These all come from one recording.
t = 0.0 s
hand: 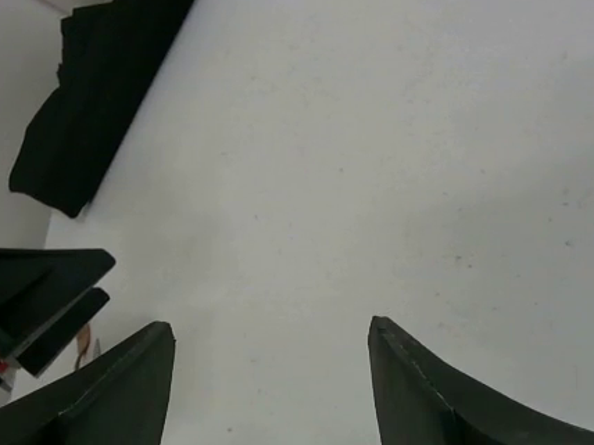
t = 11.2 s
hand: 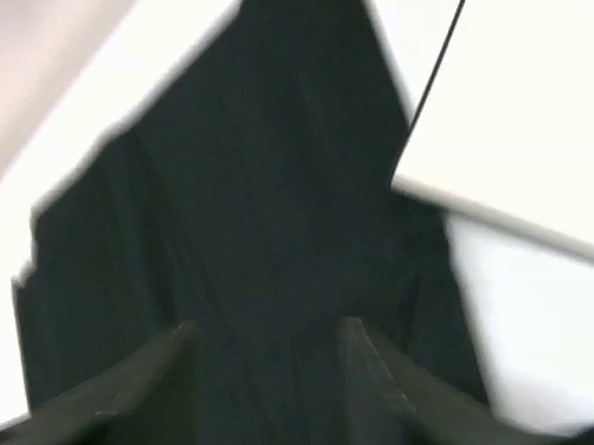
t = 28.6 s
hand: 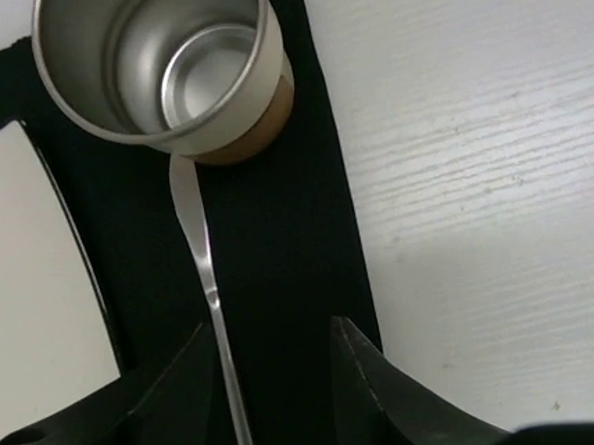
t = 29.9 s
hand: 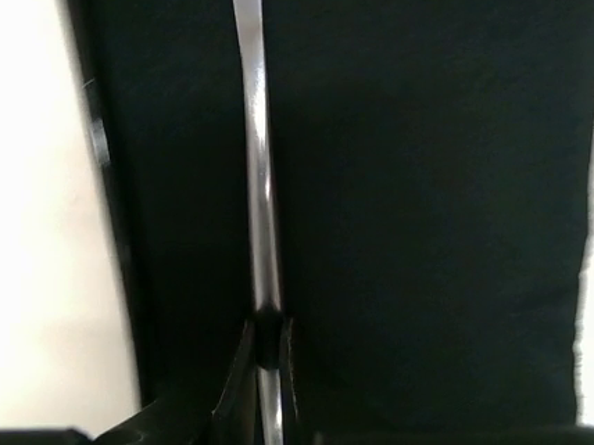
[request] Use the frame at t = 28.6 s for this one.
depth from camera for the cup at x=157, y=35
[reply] 23.1 centimeters.
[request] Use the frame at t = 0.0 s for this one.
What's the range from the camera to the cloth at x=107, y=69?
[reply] 57.4 centimeters.
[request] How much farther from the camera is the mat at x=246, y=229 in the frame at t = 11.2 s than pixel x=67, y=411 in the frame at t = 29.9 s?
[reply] 22.1 centimeters.
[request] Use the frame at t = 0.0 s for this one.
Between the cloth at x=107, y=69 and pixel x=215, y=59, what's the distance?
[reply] 14.6 centimeters.
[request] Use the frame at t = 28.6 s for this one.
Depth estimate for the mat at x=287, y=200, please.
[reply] 24.7 centimeters.
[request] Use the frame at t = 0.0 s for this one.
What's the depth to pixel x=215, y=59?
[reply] 49.7 centimeters.
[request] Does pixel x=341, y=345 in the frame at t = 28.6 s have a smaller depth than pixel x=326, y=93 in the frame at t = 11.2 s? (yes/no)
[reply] Yes.
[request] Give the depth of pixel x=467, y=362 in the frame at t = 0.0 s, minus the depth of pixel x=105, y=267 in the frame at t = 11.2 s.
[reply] -24.4 centimeters.
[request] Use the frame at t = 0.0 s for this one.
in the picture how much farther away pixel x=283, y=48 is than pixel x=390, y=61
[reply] 8.5 centimeters.
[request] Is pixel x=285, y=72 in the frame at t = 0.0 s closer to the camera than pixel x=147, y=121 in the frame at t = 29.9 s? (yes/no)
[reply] No.
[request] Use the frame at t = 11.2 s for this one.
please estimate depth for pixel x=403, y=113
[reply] 30.3 centimeters.
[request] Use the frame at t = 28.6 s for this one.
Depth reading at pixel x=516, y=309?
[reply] 23.1 centimeters.
